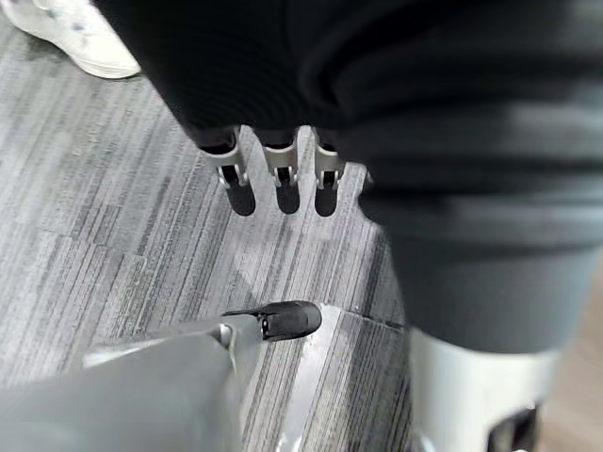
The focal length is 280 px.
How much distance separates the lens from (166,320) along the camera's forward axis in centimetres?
48.4

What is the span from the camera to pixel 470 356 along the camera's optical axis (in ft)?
0.24

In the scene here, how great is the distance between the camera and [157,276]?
0.49m

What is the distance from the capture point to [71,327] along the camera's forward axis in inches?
18.19

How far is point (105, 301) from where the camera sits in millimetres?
473

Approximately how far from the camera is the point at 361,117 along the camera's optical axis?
0.206ft

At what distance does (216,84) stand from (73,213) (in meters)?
0.55

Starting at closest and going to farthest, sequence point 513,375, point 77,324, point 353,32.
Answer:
point 353,32 → point 513,375 → point 77,324

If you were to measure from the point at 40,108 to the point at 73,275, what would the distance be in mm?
295

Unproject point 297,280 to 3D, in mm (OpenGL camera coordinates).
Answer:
(-22, -82, -518)

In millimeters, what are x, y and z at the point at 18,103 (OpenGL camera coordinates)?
(-502, 228, -484)

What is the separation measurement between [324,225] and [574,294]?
1.547 feet

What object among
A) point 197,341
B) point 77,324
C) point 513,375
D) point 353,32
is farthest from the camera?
point 77,324

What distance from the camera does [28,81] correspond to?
1.609ft

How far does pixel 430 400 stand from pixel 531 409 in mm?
27

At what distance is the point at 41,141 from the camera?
19.01 inches

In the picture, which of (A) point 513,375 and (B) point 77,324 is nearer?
(A) point 513,375

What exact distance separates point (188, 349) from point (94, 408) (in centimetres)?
7.3

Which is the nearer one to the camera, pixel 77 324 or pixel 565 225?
pixel 565 225

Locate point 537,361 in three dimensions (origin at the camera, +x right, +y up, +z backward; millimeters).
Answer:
(56, -31, -70)

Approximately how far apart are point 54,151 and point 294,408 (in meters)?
0.60

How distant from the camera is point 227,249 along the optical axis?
1.664ft
